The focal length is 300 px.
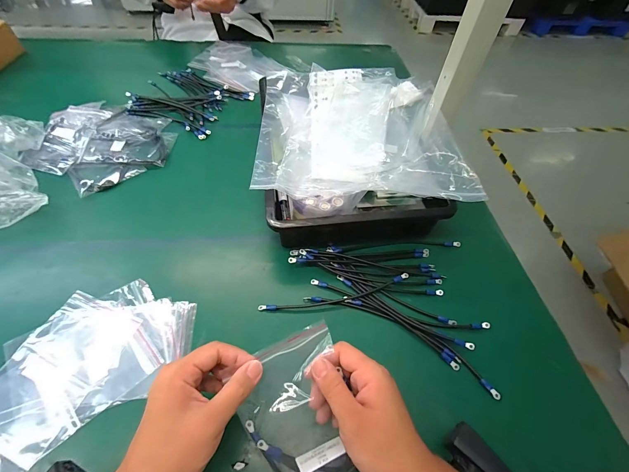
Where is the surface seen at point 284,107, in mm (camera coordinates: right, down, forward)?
(-63, -274, 640)

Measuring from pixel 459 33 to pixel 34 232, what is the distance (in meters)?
0.729

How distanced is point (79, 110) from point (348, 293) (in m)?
0.695

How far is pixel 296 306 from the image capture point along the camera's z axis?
0.436m

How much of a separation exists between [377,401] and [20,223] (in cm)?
60.6

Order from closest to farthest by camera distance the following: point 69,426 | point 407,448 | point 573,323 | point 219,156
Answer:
point 407,448, point 69,426, point 219,156, point 573,323

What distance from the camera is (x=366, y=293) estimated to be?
445 mm

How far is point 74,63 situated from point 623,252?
201.9cm

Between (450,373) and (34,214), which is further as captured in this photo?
(34,214)

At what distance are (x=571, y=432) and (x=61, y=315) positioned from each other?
2.329 feet

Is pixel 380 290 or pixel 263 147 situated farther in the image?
pixel 263 147

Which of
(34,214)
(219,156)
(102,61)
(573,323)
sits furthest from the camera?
(573,323)

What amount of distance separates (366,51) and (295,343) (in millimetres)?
943

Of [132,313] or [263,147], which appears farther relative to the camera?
[263,147]

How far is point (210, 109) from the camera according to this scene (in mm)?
727

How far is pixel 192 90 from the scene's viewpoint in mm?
765

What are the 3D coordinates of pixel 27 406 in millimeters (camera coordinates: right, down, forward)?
(-336, 199, 352)

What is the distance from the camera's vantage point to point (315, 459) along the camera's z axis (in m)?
0.309

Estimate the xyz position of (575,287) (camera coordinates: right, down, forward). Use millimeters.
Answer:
(1140, 224, 1317)

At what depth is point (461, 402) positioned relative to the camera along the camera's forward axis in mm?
374

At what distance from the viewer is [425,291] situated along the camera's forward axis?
1.503ft

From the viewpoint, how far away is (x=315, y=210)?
1.442 ft

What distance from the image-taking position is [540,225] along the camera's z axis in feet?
5.130
